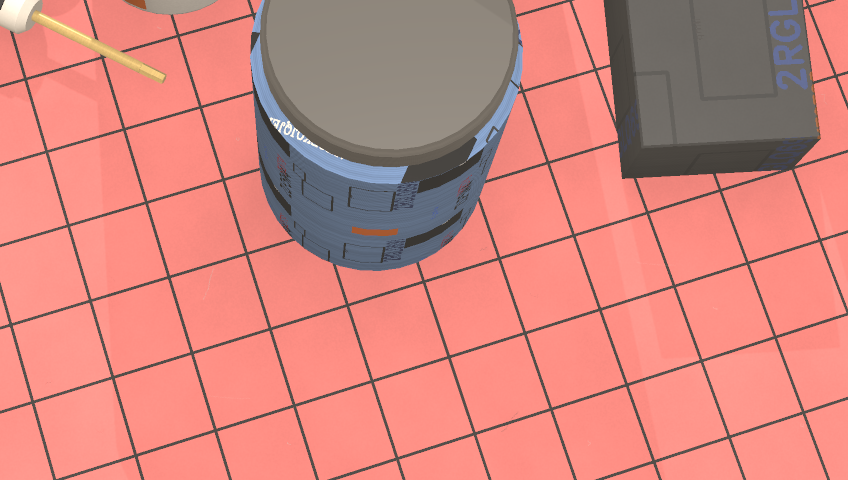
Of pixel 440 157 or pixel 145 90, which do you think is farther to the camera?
pixel 145 90

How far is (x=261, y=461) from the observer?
2.241ft

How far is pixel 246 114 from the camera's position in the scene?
715mm

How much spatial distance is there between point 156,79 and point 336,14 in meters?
0.158

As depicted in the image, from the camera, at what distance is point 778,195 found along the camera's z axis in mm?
721

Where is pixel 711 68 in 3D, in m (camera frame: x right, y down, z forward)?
(0.109, -0.065, 0.685)

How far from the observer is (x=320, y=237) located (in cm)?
66.5

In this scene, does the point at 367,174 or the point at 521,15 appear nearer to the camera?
the point at 367,174

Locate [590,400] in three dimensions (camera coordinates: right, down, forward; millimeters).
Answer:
(64, 62, 697)

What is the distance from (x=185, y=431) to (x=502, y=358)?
12.4 cm

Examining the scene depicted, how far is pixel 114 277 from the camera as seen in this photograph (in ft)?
2.283

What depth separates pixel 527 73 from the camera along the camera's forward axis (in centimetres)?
72.6

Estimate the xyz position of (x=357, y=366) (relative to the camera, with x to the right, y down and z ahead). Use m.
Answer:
(-0.026, 0.049, 0.694)

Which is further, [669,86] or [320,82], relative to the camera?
[669,86]

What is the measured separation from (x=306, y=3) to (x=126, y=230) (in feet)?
0.561

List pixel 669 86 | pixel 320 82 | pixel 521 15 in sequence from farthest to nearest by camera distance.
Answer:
pixel 521 15 > pixel 669 86 > pixel 320 82

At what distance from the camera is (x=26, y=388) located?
0.684 metres

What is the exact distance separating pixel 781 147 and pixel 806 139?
12 millimetres

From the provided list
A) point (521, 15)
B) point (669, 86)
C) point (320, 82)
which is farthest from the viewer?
point (521, 15)

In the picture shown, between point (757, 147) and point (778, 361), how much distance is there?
0.085 meters

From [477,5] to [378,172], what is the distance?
61 millimetres

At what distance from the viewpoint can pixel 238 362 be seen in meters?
0.691

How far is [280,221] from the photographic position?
2.278ft
